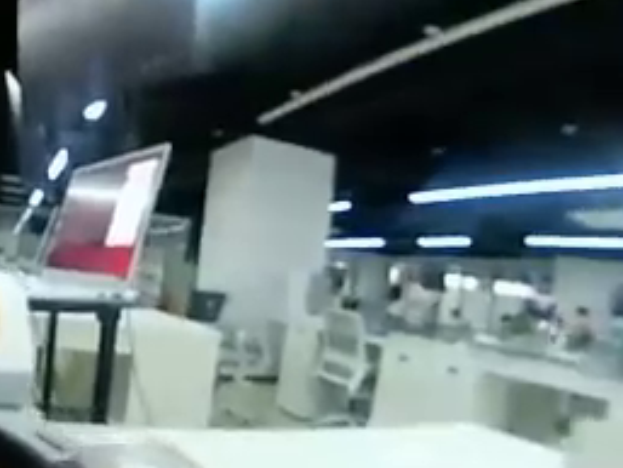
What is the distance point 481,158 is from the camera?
16.710 ft

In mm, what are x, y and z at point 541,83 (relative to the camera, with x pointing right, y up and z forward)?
(1798, 1113, 3421)

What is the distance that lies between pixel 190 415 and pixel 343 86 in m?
2.887

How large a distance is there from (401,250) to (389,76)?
9.372 ft

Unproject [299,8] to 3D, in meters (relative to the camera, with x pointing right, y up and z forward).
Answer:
(0.016, 1.433, 3.063)

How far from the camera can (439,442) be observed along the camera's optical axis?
33.18 inches

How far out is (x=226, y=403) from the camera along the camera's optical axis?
3867mm

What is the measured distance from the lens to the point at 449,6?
9.185 feet

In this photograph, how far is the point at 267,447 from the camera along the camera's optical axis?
678mm

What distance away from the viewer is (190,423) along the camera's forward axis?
2108 mm

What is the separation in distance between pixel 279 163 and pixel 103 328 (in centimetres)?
446.8

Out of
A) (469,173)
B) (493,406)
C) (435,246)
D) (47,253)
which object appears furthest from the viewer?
(435,246)

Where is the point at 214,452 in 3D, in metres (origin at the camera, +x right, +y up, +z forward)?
(-0.116, -0.285, 0.616)

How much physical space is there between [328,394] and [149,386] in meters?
1.886

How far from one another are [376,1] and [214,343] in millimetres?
2203

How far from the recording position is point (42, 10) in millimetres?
934

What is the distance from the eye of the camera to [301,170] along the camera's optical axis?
5.384m

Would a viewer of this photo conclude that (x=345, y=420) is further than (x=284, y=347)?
No

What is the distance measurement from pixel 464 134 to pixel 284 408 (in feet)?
9.705

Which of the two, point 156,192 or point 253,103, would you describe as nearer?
point 156,192

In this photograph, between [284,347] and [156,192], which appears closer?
[156,192]

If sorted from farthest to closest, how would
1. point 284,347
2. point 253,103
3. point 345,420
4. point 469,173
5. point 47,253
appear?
1. point 469,173
2. point 253,103
3. point 284,347
4. point 345,420
5. point 47,253

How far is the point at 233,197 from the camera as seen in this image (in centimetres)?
509.3
